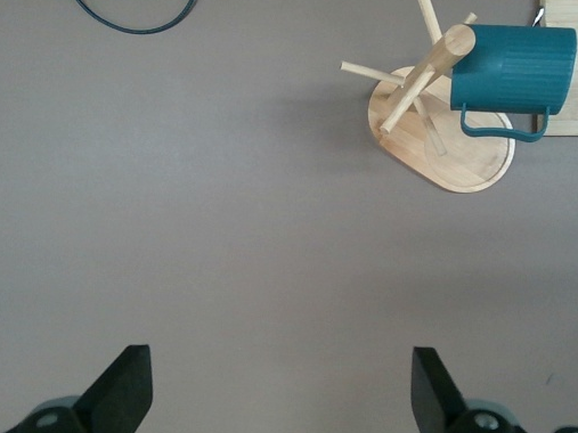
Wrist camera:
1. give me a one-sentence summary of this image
A gripper's two dark fingers are over a plain grey surface, with a teal ribbed mug at a wooden peg stand near the top right.
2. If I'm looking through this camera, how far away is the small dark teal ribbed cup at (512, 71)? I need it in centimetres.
36.8 centimetres.
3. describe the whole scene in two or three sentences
The view is of a mostly empty grey surface, with two black gripper fingers coming in from the bottom corners. At the upper right there's a light wooden stand with pegs and a teal ribbed mug at it, next to part of another pale wooden object at the edge. A dark curved loop or rim is partly visible along the top left.
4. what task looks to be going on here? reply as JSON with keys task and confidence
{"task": "hanging a mug on a wooden peg stand or taking it off", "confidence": "medium"}
